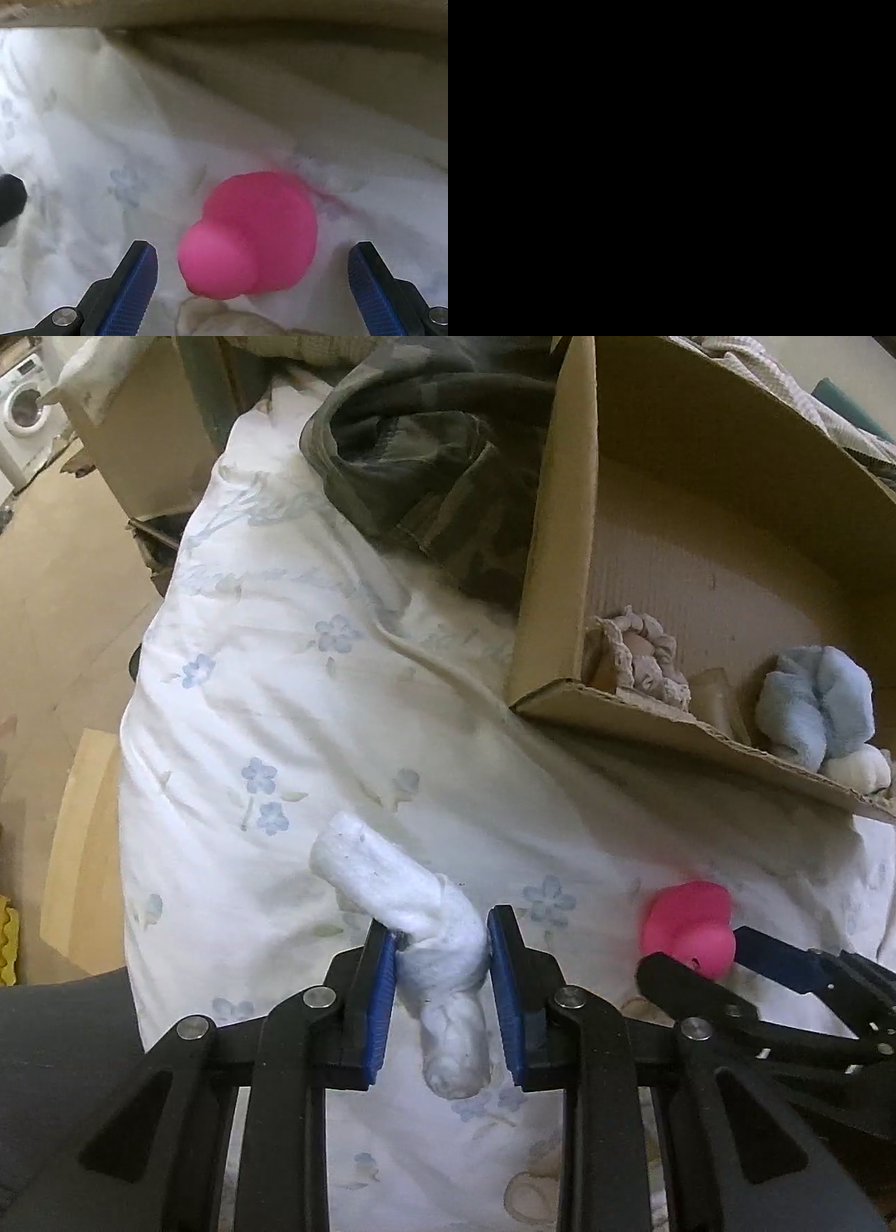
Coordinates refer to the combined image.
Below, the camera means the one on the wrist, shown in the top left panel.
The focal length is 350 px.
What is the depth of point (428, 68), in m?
0.116
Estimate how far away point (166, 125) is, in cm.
15.1
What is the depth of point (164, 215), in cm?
14.8
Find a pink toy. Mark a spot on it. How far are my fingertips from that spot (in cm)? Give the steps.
Where the fingertips would meet: pixel (258, 254), depth ≈ 12.9 cm
Pink toy: pixel (252, 242), depth ≈ 10.5 cm
Forward = object depth - fingertip depth = 10.5 - 12.9 = -2.4 cm
Right of the fingertips ≈ -0.2 cm
Down from the fingertips ≈ -1.1 cm
Total distance = √(forward² + right² + down²) = √((-2.4)² + (-0.2)² + (-1.1)²) = 2.6 cm
